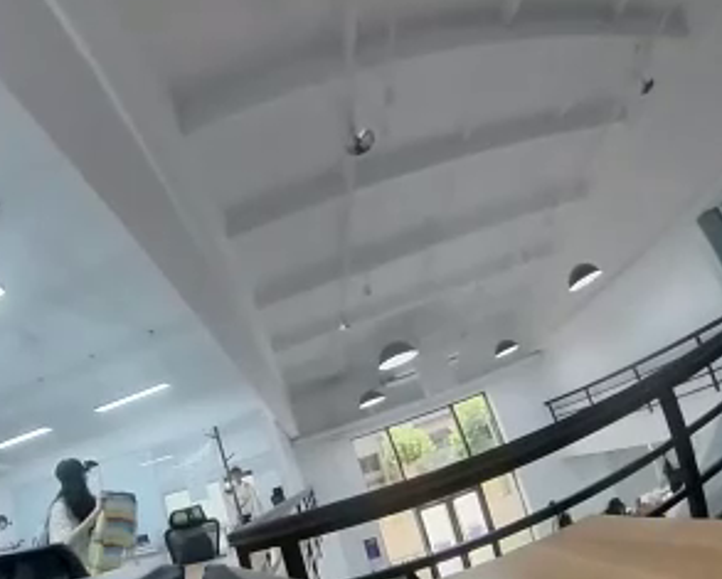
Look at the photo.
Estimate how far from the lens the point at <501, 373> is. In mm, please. 8579 mm
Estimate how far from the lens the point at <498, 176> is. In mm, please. 5454 mm
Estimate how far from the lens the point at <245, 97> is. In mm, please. 2649 mm
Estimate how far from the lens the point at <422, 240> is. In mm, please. 5824 mm
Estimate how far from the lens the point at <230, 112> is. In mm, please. 2607 mm
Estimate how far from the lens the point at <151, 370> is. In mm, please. 5271 mm
